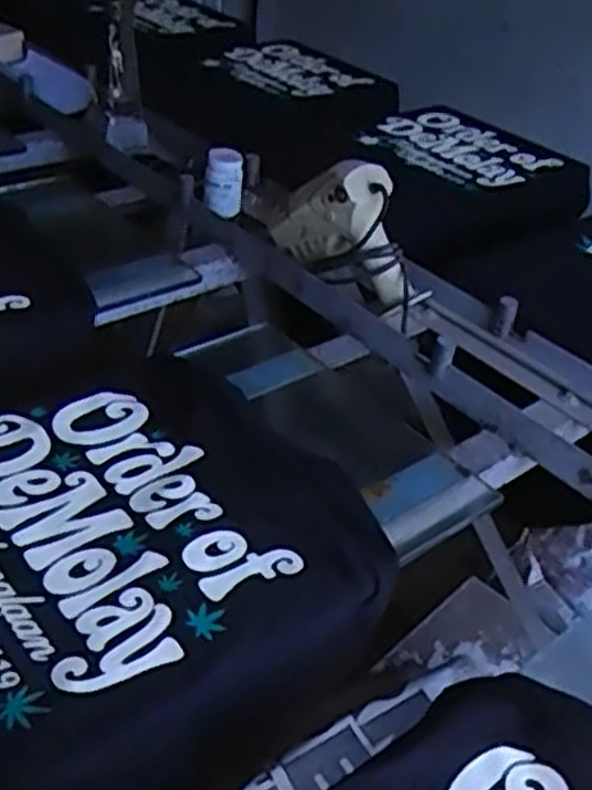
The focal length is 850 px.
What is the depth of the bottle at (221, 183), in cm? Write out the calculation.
Edge pixels: (227, 147), (220, 217)
Physical span ≈ 11.7 cm
Span in pixels = √((227 − 220)² + (217 − 147)²) = 70 px
Depth = focal length × physical span / span in pixels = 850 × 11.7 / 70 = 142.1 cm
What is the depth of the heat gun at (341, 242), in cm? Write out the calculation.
Edge pixels: (272, 212), (415, 294)
Physical span ≈ 23.4 cm
Span in pixels = √((415 − 272)² + (294 − 212)²) = 165 px
Depth = focal length × physical span / span in pixels = 850 × 23.4 / 165 = 120.5 cm
